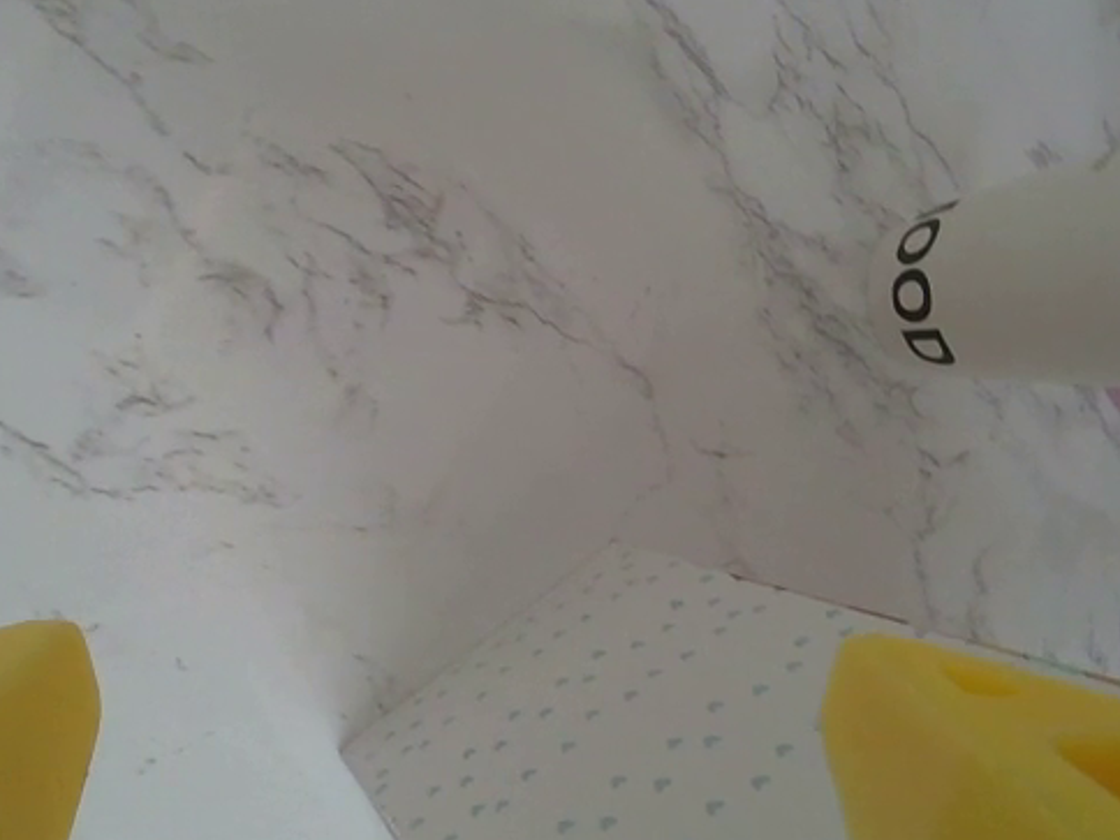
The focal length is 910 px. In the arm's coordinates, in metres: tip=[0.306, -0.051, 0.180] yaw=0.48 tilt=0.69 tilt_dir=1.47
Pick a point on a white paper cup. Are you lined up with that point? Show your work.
White paper cup: at (1035, 283)
Going straight down, the gripper lands at: (209, 531)
Error right in the image ≈ 0.238 m
Error up in the image ≈ 0.077 m
Image right, in the arm's axes = (cos(yaw), sin(yaw)) = (cos(0.48), sin(0.48)) = (0.887, 0.462)
Image up, in the arm's axes = (-sin(yaw), cos(yaw)) = (-0.462, 0.887)
Move = error right × image right + error up × image up = 0.238 × (0.887, 0.462) + 0.077 × (-0.462, 0.887) = (0.176, 0.178) m
New position = tip + move = (0.306, -0.051) + (0.176, 0.178) = (0.482, 0.127) m
Distance to move = √(0.176² + 0.178²) = 0.250 m
Lined up (within 0.02 m)? 0.250 ≥ 0.02, so no
